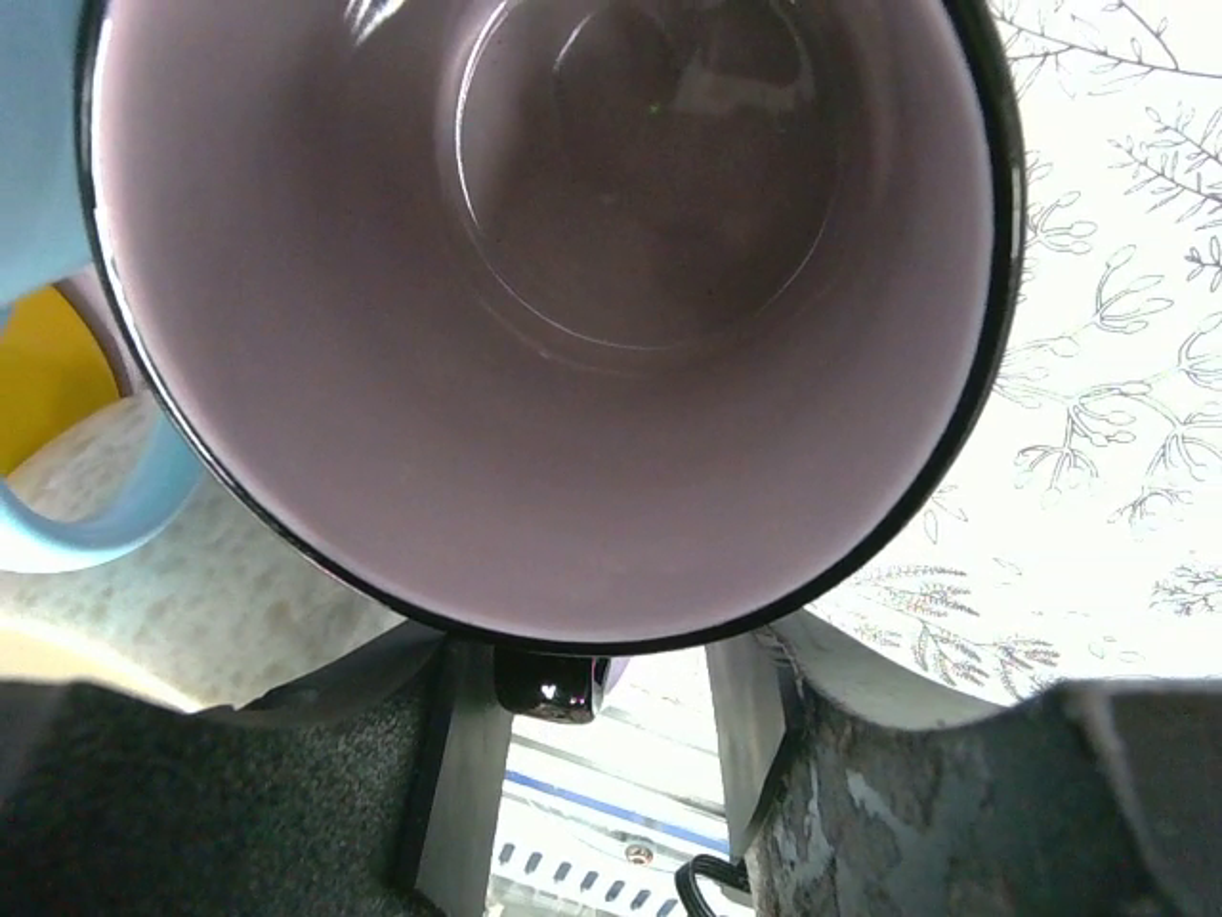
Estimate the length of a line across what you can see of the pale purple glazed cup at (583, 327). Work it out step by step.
True size ≈ 8.2 cm
Opposite edges: (125, 327), (1007, 327)
Apparent size = 1007 − 125 = 882 px
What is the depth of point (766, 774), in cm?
8.1
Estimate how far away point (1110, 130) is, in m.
0.130
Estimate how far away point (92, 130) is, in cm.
6.5
